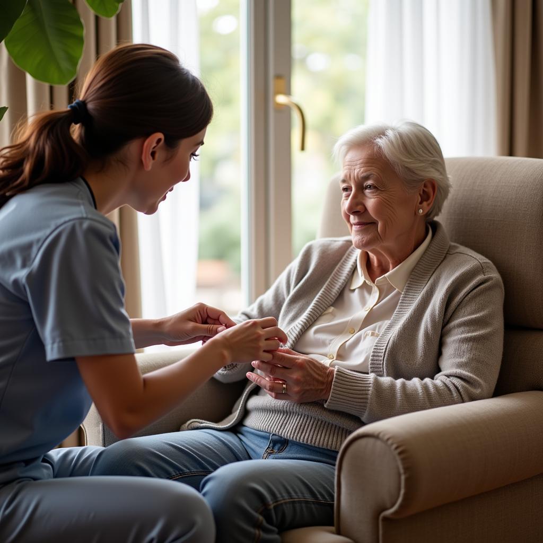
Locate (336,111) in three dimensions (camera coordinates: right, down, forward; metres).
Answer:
(0.30, -0.73, 3.13)

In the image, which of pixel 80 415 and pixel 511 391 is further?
pixel 511 391

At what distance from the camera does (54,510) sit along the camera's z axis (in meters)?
1.15

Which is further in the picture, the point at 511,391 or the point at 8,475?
the point at 511,391

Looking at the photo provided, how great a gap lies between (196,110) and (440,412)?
781mm

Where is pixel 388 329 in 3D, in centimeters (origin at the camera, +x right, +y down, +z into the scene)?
(29, 14, 171)

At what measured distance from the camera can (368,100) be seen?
304cm

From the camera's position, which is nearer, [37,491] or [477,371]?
[37,491]

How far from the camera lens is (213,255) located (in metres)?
2.94

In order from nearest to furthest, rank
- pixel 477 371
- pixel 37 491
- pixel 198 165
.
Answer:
1. pixel 37 491
2. pixel 477 371
3. pixel 198 165

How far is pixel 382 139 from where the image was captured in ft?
5.92

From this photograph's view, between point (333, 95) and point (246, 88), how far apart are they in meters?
0.45

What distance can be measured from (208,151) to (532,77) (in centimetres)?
154

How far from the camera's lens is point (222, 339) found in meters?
1.34

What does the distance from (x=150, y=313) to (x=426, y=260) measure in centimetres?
117

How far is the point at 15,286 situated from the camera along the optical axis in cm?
117

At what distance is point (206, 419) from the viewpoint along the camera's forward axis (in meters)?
1.95

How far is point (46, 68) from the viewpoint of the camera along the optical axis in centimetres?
174

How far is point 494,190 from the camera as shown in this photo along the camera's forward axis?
1880 mm

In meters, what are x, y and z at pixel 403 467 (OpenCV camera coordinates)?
(0.24, 0.35, 1.24)

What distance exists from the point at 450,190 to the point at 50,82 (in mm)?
1123

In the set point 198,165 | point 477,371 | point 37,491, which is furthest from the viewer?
point 198,165

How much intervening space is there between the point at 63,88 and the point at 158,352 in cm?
95
